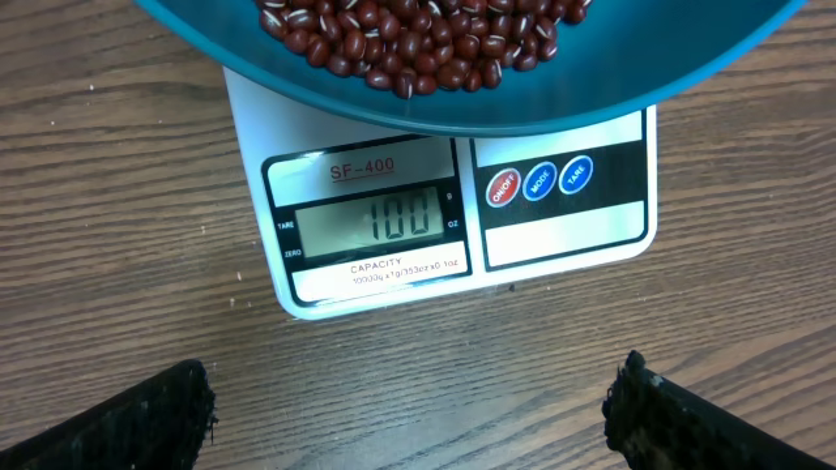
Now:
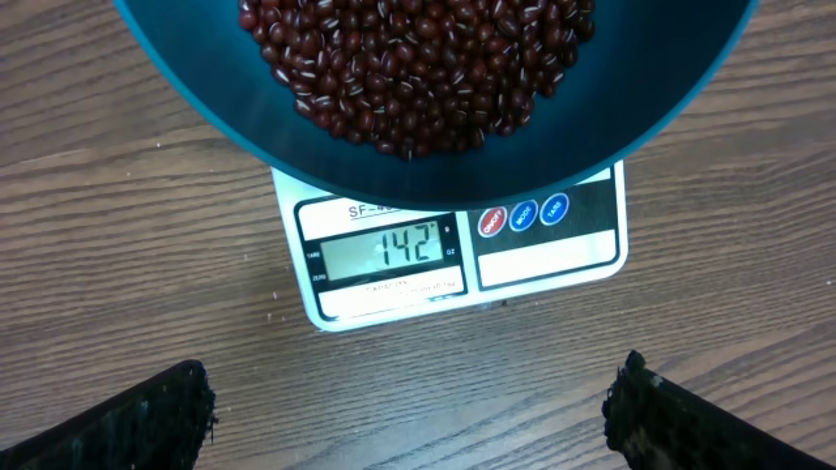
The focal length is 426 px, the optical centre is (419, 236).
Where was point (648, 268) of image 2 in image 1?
[675, 248]
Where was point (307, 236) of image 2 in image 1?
[278, 202]
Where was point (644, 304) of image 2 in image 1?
[669, 290]
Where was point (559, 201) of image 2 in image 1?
[582, 166]
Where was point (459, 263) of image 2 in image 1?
[462, 237]
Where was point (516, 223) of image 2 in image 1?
[531, 191]
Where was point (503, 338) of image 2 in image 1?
[510, 329]
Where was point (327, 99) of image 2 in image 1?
[304, 14]
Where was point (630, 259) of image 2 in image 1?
[656, 237]
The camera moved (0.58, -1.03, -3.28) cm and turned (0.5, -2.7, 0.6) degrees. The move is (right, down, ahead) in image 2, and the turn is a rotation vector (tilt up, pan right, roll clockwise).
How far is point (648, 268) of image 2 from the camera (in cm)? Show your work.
In image 1: (675, 248)
Lens distortion: small
Without the rotation = (675, 248) rotated by (-0.5, 2.7, -0.6) degrees = (703, 249)
Shift in x = 703 - 648 = 55 px
Pixels from centre = 703 - 419 = 284 px
Depth = (focal length × move right - pixels from centre × move ahead) / shift = (426 × 0.58 - 284 × (-3.28)) / 55 = (247.08 - (-931.52)) / 55 = 1178.6 / 55 = 21.4 cm
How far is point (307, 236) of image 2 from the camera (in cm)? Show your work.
In image 1: (278, 202)
Lens distortion: small
Without the rotation = (278, 202) rotated by (-0.5, 2.7, -0.6) degrees = (300, 208)
Shift in y = 208 - 236 = -28 px
Pixels from centre = 208 - 236 = -28 px
Depth = (focal length × move down - pixels from centre × move ahead) / shift = (426 × (-1.03) - (-28) × (-3.28)) / (-28) = (-438.78 - 91.84) / (-28) = -530.62 / (-28) = 19.0 cm
